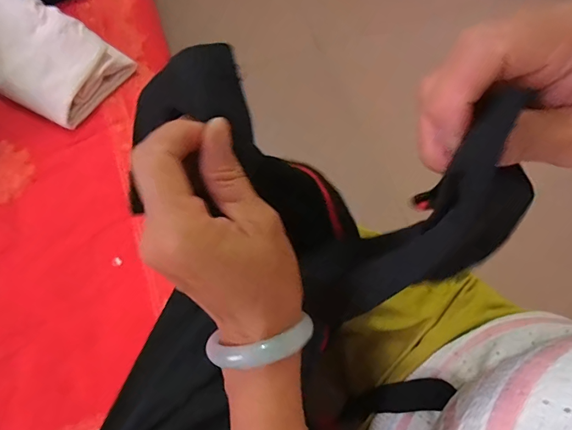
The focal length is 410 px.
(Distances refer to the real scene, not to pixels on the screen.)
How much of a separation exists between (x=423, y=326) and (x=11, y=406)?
425 mm

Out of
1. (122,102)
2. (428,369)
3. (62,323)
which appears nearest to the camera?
(428,369)

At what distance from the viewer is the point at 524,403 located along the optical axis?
0.692ft

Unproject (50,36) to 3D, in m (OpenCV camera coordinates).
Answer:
(-0.299, -0.226, 0.529)

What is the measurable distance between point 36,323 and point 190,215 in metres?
0.367

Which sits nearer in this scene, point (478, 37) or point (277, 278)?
point (478, 37)

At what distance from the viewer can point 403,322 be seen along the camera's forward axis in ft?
1.418

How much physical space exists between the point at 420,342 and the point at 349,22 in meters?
1.282

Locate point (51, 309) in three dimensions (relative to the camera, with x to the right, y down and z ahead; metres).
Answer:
(-0.262, 0.106, 0.451)

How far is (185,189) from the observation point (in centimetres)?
18.5

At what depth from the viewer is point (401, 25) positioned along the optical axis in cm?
139.3

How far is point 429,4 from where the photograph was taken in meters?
1.389

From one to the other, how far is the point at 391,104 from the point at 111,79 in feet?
3.383

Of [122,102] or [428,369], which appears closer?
[428,369]

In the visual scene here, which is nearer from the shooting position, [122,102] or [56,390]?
[56,390]

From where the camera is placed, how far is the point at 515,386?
0.726 ft

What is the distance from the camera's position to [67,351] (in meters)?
0.429

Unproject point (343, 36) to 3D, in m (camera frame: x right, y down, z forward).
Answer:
(0.198, -0.616, 1.443)

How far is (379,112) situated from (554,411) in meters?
1.275

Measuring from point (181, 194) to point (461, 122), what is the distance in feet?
0.396

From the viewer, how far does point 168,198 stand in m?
0.180

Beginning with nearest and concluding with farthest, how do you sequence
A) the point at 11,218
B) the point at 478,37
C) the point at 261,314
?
the point at 478,37
the point at 261,314
the point at 11,218

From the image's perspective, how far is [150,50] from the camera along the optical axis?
613mm
